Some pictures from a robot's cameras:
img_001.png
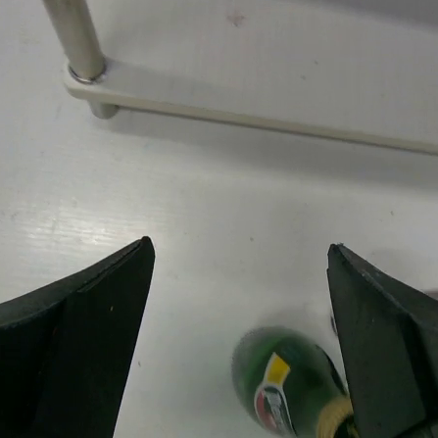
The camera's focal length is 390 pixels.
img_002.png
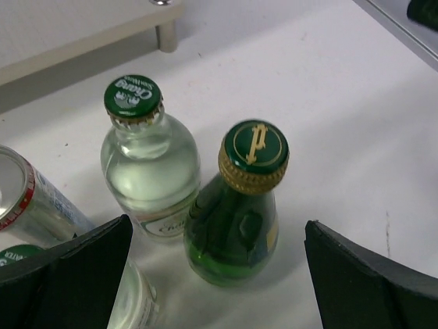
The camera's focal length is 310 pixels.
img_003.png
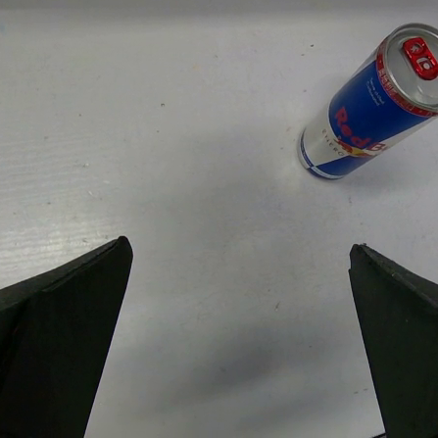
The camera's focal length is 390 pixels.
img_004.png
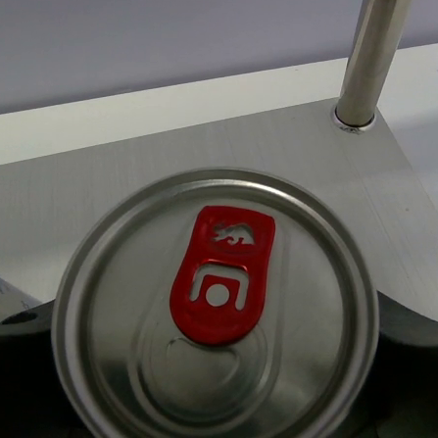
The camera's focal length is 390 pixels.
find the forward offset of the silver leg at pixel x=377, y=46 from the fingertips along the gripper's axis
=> 114 millimetres
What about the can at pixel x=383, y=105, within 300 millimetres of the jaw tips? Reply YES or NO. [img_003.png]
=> YES
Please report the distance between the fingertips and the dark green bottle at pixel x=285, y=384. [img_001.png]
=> 110 millimetres
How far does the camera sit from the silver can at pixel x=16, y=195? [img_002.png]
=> 159 millimetres
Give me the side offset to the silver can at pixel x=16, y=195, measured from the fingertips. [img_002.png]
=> left by 106 millimetres
